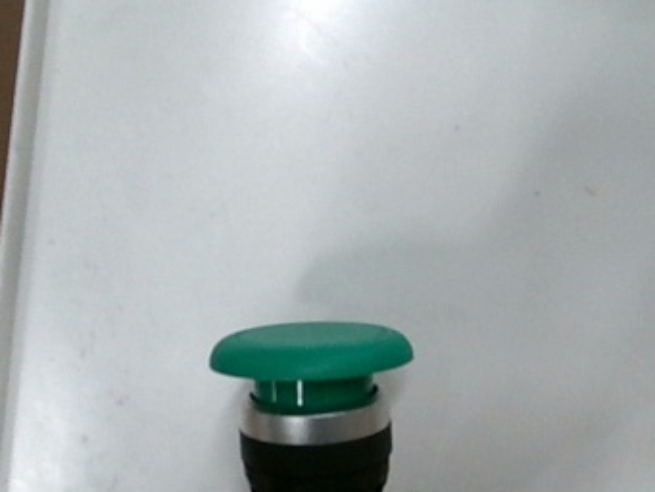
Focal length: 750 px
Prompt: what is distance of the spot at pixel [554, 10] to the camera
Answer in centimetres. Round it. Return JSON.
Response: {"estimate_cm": 18}

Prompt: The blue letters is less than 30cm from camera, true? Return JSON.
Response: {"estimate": null}

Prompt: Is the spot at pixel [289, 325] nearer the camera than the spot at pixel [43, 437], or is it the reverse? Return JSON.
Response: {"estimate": "spot at pixel [289, 325]"}

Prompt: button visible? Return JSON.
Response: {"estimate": true}

